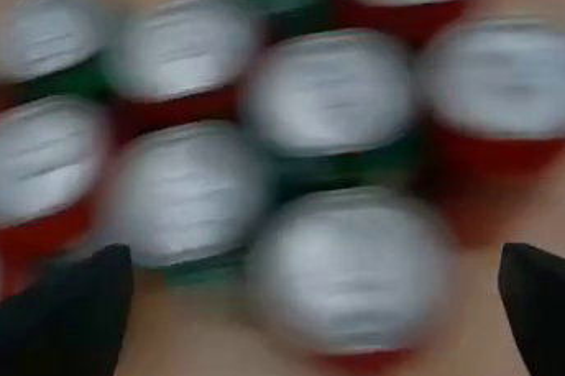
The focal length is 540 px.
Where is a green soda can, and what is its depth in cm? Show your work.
Position in the image: (327, 99)
Edges: (245, 121), (413, 104)
Size in pixels = √((413 − 245)² + (121 − 104)²) = 169 px
Real size ≈ 6.3 cm
Distance = focal length × real size ÷ size in pixels = 540 × 6.3 ÷ 169 = 20.1 cm
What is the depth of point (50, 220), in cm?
20.4
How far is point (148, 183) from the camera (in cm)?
19.9
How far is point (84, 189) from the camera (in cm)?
20.5
